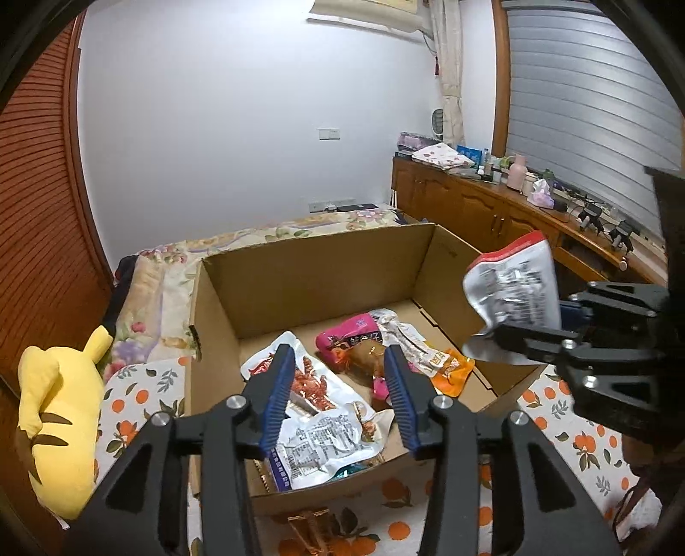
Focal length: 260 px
**Question:** Estimate the camera's range to the wooden cabinet located at x=471, y=205.
**Answer:** About 146 cm

**Question:** Is the spot at x=162, y=386 nearer than 40 cm to the camera or not? Yes or no?
**Answer:** Yes

**Question:** Need the farther of the open cardboard box located at x=317, y=265 and the white crumpled pouch located at x=326, y=445 from the camera.
**Answer:** The open cardboard box

**Question:** The spot at x=180, y=222 or the spot at x=340, y=364, farther from camera?
**Answer:** The spot at x=180, y=222

